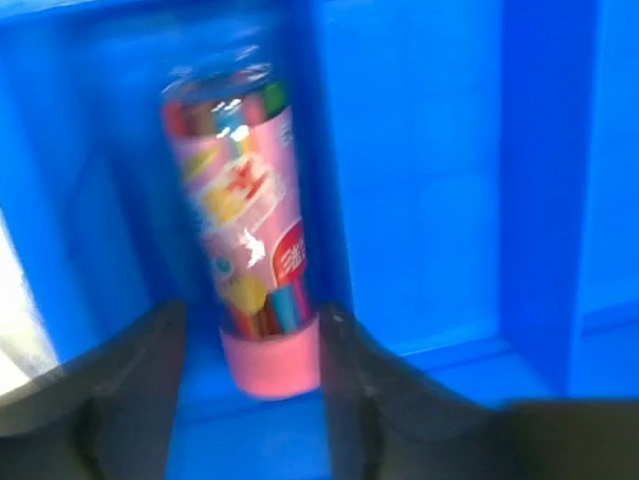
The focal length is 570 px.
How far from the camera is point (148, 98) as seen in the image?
0.205m

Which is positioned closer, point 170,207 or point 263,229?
point 263,229

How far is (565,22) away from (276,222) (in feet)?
0.390

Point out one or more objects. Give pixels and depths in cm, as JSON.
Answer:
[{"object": "pink tube", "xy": [237, 216], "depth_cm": 19.0}]

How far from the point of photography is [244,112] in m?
0.177

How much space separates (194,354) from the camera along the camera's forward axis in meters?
0.253

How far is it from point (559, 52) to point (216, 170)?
127 mm

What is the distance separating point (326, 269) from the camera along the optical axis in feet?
0.771

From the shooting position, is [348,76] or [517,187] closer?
[348,76]

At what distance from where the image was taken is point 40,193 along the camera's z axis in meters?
0.143

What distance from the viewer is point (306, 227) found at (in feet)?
0.774

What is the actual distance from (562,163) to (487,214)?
0.048 metres

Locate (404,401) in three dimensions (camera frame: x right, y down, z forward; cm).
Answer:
(1.2, 2.3, 8.1)

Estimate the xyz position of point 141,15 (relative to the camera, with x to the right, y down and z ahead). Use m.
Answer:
(-0.062, -0.079, 0.193)

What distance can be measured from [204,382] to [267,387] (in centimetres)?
4.8

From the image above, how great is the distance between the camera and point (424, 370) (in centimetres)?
27.1

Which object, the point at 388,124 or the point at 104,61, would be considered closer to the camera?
the point at 104,61

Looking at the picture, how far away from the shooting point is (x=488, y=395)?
25.2 centimetres
